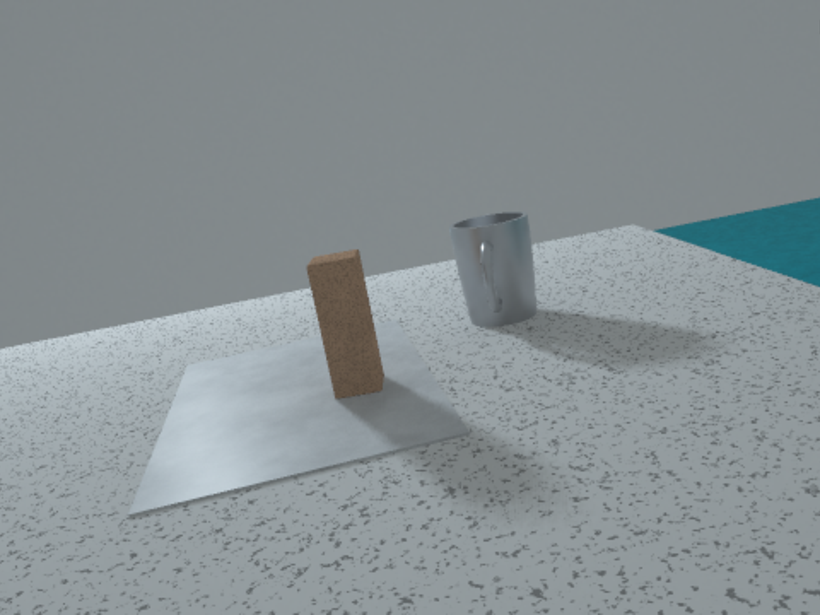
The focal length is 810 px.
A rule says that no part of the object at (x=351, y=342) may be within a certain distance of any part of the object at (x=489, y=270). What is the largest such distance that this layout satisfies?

About 0.11 m

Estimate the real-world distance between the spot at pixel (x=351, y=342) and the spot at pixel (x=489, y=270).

About 0.16 m

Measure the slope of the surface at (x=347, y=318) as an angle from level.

About 90°

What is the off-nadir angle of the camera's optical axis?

About 77°

